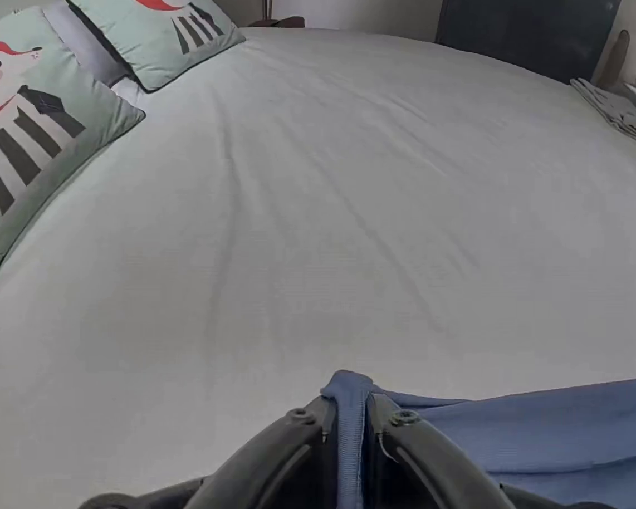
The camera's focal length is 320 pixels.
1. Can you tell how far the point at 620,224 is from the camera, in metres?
The camera is 0.327 metres from the point at 620,224.
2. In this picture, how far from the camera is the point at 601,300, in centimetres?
It's roughly 24.9 centimetres from the lens.
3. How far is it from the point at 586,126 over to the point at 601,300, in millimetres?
That's roughly 600 millimetres.
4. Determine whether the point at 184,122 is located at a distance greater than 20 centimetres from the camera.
yep
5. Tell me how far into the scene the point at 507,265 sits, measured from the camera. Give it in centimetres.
28.1 centimetres, roughly.
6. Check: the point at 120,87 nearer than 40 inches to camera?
yep
